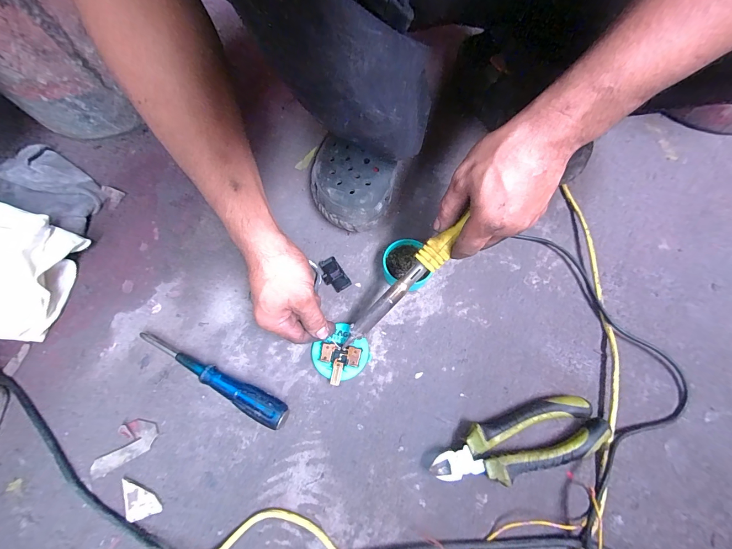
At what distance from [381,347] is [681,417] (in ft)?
1.07

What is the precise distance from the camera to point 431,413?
0.34 metres

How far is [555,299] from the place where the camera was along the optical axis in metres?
0.39

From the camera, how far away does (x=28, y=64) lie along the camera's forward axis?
37.6 centimetres

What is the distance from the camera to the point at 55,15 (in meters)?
0.35

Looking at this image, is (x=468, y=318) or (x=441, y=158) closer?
(x=468, y=318)

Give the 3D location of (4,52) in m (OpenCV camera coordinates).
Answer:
(-0.411, -0.252, 0.359)

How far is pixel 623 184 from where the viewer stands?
452 millimetres

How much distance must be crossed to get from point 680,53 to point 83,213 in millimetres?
628

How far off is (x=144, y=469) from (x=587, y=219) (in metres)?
0.60

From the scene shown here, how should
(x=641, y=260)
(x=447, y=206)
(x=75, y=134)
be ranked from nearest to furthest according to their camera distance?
(x=447, y=206) < (x=641, y=260) < (x=75, y=134)

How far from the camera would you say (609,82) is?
205 millimetres

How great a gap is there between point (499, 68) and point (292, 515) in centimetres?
56.0

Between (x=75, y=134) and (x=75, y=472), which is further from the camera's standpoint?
(x=75, y=134)

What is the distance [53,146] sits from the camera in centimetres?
49.4

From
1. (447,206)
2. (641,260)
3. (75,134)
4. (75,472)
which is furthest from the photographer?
(75,134)

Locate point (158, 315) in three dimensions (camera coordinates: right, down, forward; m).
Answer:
(-0.254, 0.050, 0.387)

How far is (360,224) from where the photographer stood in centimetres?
39.9

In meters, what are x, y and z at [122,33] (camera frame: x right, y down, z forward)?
(-0.172, -0.170, 0.223)

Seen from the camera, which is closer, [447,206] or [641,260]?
[447,206]

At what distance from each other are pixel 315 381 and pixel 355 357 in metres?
0.05

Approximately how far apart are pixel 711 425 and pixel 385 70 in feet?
1.58

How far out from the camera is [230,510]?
31.3cm
